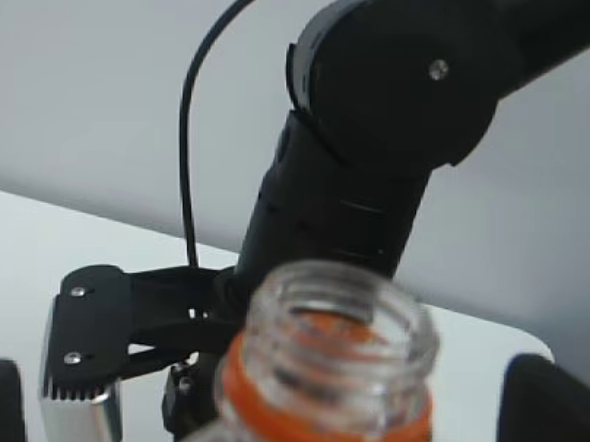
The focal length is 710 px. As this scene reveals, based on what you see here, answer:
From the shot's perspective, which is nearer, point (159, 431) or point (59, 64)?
point (159, 431)

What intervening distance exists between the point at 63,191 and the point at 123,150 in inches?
3.09

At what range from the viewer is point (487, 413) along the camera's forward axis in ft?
1.591

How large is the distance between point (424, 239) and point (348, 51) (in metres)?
0.409

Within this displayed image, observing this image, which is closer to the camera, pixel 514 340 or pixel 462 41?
pixel 462 41

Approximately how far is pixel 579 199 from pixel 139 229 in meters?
0.373

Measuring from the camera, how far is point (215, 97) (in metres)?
0.636

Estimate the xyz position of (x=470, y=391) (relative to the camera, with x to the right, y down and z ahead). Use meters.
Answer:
(0.120, 0.117, 0.505)

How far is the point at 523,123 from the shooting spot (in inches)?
22.64

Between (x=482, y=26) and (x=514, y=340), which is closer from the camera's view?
(x=482, y=26)

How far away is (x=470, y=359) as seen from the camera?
21.43 inches

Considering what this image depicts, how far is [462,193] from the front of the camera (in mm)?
602

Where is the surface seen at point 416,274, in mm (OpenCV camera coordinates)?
(106, 47, 634)

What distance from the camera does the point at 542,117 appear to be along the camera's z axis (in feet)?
1.873

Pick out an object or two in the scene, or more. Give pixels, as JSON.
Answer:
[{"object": "orange neck ring", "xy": [327, 431]}]

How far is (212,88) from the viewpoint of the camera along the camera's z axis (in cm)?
63.4

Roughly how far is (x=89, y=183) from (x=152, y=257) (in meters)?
0.125

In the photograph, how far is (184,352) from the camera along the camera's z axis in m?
0.269
